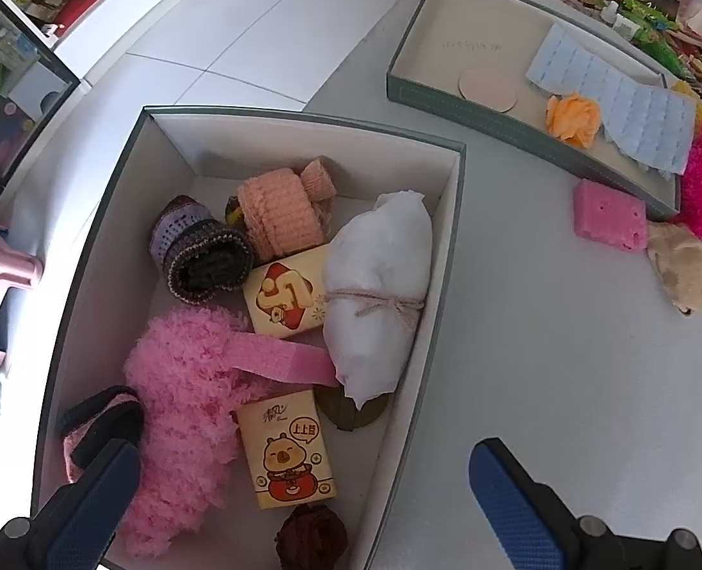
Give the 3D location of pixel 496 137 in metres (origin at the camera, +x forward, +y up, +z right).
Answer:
(0.344, 0.143, 0.142)

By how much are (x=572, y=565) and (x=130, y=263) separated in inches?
11.97

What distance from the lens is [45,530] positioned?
0.051m

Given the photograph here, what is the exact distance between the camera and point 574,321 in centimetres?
30.4

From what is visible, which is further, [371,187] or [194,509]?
[371,187]

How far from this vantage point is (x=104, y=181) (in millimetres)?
966

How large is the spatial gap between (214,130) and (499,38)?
1.159 ft

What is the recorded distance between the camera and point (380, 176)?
0.280m

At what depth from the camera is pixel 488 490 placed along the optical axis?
0.311 feet

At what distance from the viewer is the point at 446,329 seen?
0.304 metres

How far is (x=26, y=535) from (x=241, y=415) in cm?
21.9

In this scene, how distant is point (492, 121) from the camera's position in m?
0.324

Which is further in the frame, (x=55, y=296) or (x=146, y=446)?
(x=55, y=296)

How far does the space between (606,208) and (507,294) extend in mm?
138

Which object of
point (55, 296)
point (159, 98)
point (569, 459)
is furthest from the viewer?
point (159, 98)

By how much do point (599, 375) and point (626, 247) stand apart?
0.405ft

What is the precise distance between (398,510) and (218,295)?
21.7cm

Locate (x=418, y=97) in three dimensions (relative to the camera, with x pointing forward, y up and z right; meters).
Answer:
(0.335, 0.174, 0.066)

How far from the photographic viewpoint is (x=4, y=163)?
0.930 m

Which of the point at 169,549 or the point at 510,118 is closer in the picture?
the point at 169,549

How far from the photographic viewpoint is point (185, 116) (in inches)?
9.84

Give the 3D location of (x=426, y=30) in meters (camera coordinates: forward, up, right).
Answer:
(0.375, 0.289, 0.093)

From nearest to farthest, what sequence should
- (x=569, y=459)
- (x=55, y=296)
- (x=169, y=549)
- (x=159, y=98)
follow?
(x=169, y=549) < (x=569, y=459) < (x=55, y=296) < (x=159, y=98)
